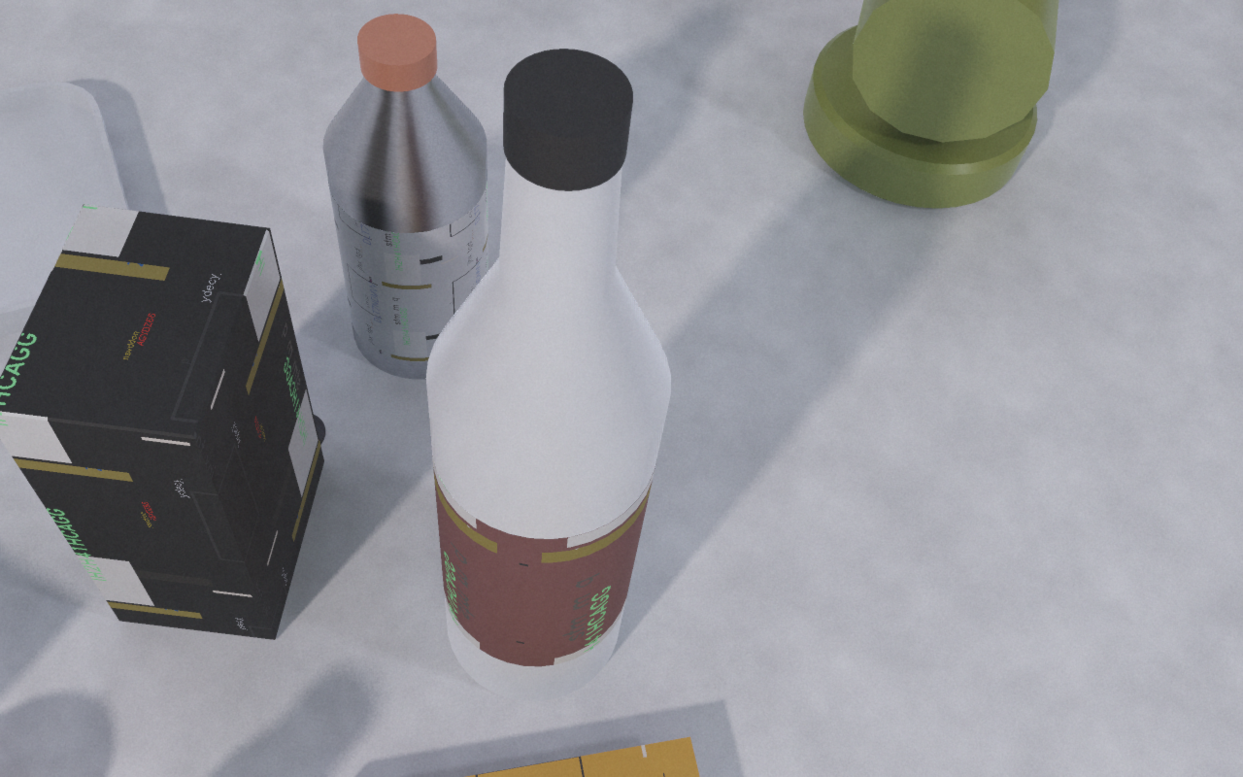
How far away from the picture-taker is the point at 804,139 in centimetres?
70.6

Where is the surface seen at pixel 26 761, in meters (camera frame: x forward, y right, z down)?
(0.467, -0.235, 0.148)

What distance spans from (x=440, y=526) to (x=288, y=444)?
0.324 feet

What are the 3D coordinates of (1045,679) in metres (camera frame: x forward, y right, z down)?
(0.525, 0.188, 0.129)

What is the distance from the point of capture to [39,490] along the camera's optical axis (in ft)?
1.342

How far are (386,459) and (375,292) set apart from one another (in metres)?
0.081

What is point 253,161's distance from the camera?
0.657 meters

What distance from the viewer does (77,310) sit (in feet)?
1.287

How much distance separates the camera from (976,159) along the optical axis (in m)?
0.659

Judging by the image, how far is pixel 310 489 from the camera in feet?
1.747

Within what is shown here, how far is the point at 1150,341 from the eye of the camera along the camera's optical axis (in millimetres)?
641

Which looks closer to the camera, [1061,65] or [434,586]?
[434,586]

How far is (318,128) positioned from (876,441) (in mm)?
358

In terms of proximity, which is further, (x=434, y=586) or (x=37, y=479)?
(x=434, y=586)

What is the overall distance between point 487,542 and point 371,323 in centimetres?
20.2

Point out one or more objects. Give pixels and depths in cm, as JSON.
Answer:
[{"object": "bottle", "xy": [406, 196], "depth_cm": 48.1}]

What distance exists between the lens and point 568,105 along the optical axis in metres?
0.270

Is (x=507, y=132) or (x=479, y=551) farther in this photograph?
(x=479, y=551)
